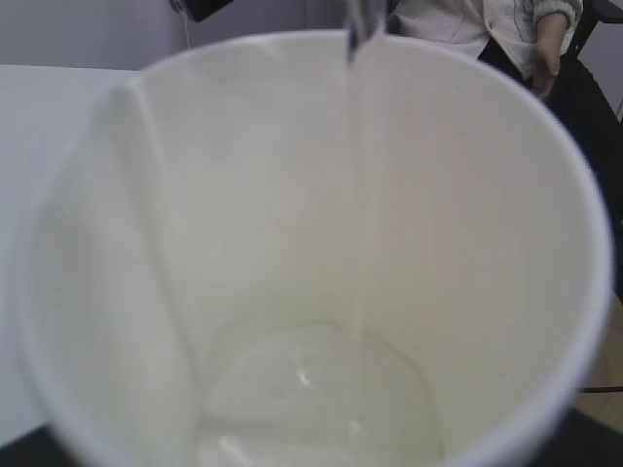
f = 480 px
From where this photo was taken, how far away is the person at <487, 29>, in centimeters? 107.1 cm
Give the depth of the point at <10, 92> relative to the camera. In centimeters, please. 52.2 cm
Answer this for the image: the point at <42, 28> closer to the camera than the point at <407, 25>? yes
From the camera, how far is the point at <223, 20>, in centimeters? 131.9 cm
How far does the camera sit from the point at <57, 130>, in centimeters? 46.4 cm
